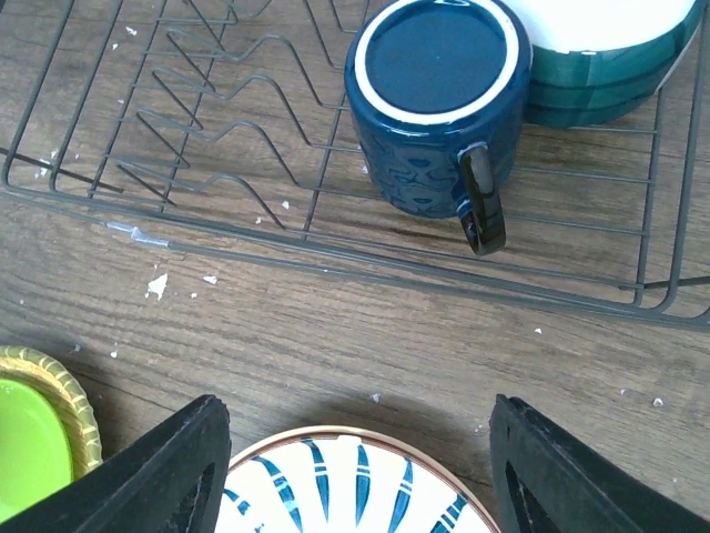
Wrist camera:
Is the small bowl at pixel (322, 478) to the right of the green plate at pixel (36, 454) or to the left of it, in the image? right
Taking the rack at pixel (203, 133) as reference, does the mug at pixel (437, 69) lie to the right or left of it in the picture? right
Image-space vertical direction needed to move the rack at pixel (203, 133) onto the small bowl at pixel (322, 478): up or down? down
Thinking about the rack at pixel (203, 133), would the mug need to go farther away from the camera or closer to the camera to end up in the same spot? farther
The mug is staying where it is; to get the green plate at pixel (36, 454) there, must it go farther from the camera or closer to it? closer
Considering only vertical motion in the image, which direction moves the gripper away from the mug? down
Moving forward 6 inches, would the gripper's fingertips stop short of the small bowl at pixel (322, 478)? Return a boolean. False
